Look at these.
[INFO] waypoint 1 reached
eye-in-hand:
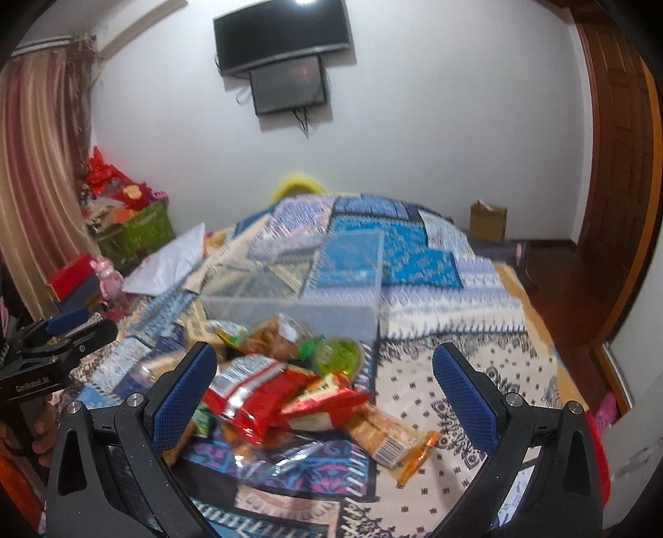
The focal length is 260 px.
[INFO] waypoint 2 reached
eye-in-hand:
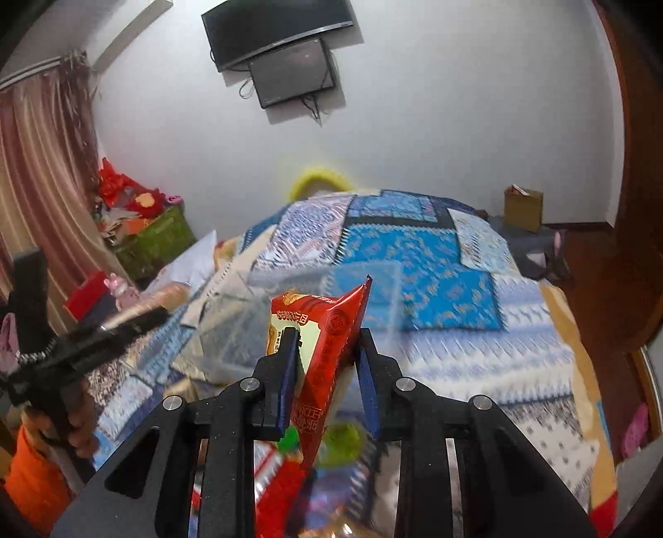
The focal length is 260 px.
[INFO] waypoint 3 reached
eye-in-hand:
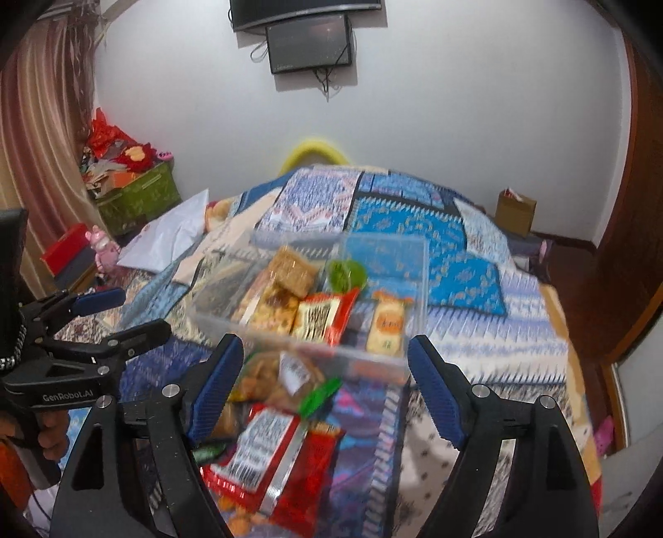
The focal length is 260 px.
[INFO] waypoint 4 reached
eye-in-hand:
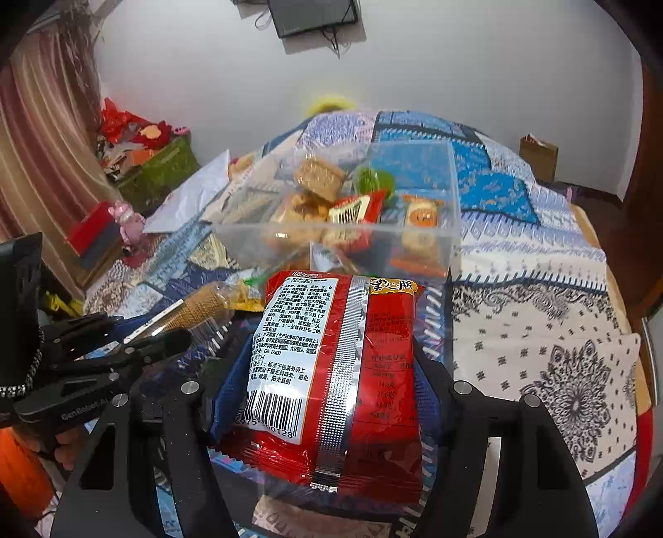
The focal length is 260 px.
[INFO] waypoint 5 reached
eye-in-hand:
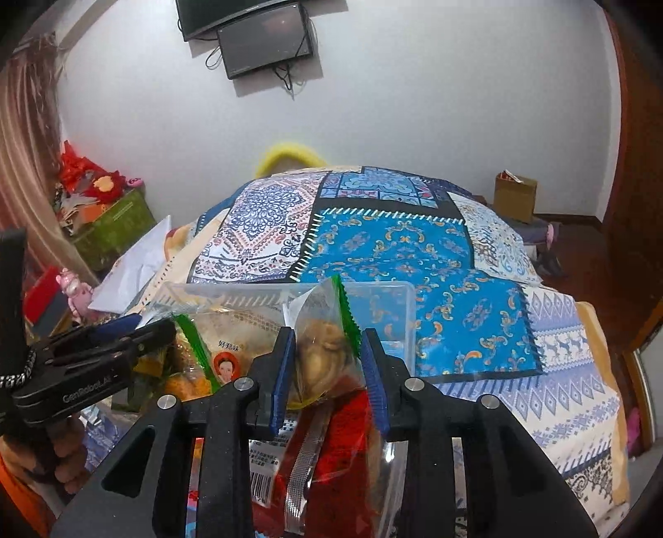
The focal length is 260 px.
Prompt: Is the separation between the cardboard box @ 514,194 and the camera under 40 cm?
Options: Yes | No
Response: No

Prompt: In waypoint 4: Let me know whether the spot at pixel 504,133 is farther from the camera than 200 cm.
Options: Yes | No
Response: No

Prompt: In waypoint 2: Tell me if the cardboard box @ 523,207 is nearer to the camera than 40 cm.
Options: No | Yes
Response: No

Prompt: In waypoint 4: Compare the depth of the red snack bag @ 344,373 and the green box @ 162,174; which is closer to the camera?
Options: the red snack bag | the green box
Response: the red snack bag

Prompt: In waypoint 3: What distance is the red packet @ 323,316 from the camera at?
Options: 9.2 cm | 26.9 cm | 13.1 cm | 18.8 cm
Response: 26.9 cm

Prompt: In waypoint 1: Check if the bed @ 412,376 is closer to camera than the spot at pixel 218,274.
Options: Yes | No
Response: Yes

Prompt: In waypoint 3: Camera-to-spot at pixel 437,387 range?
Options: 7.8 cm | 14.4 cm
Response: 7.8 cm

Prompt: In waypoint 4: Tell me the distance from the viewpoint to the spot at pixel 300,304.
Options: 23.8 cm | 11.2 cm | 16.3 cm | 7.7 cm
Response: 11.2 cm

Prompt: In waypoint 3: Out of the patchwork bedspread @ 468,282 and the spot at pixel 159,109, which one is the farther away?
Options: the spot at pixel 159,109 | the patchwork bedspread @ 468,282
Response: the spot at pixel 159,109

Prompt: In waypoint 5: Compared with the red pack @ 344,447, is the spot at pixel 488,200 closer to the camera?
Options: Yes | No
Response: No

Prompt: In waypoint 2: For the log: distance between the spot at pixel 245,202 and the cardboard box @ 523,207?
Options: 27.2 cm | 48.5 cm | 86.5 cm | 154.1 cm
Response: 154.1 cm

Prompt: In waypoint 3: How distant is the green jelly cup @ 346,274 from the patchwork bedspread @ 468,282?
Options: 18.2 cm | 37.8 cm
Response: 18.2 cm

